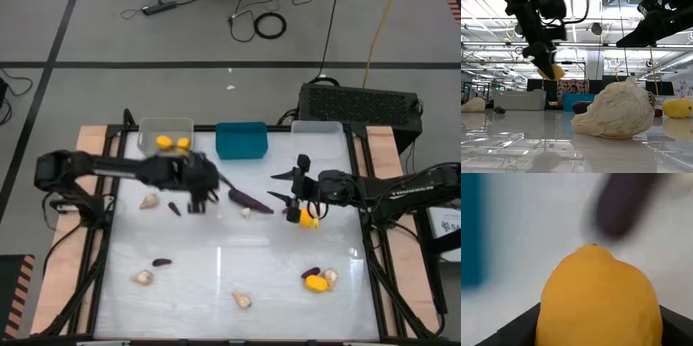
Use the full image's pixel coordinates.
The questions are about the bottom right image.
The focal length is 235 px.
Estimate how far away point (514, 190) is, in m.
0.244
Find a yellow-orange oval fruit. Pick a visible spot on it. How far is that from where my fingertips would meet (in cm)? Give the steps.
Where the fingertips would meet: pixel (598, 316), depth: about 11.0 cm
Yellow-orange oval fruit: pixel (596, 323), depth: about 7.0 cm
Ahead = object depth - fingertip depth = 7.0 - 11.0 = -4.0 cm
Right of the fingertips: about -0.4 cm
Down from the fingertips: about -0.5 cm
Distance = sqrt(ahead^2 + right^2 + down^2) = sqrt((-4.0)^2 + (-0.4)^2 + (-0.5)^2) = 4.1 cm
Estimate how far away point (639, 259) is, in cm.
19.8
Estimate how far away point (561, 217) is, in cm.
22.5
